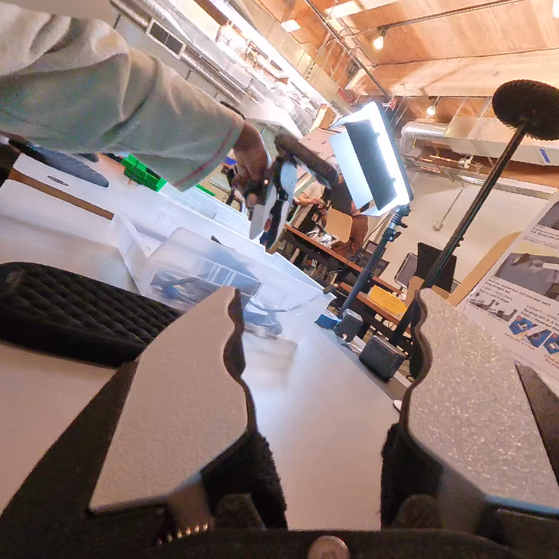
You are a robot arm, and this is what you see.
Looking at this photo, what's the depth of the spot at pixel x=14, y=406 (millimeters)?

222

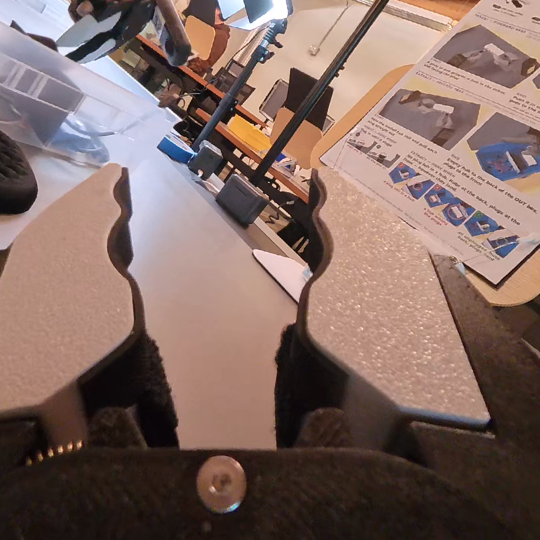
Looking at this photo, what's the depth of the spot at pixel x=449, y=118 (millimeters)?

578

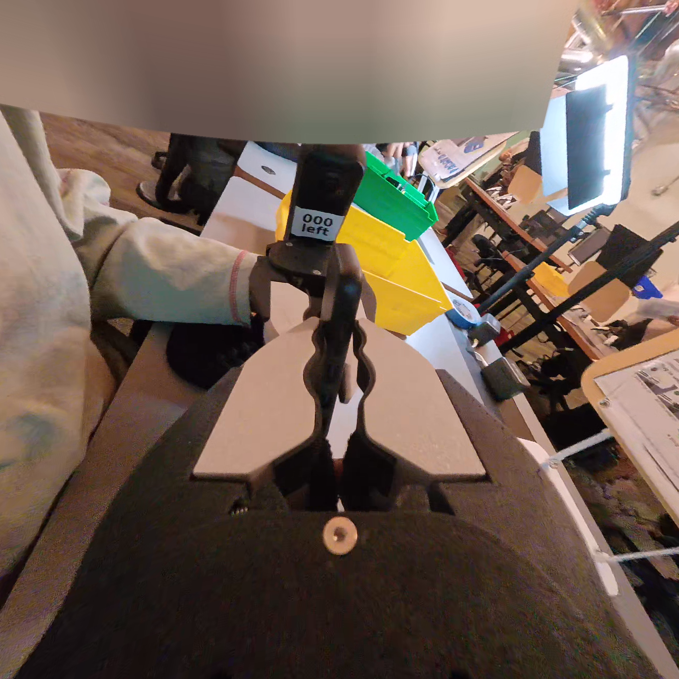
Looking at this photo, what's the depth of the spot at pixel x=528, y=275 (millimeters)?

869

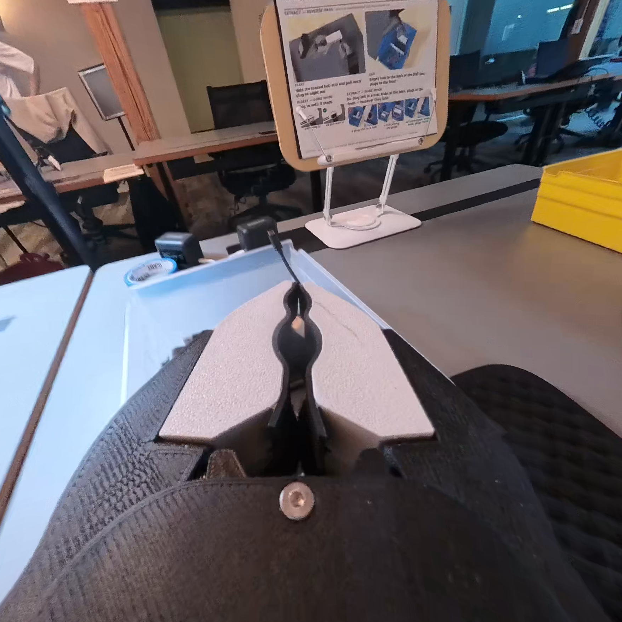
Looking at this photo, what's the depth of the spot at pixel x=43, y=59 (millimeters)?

4033

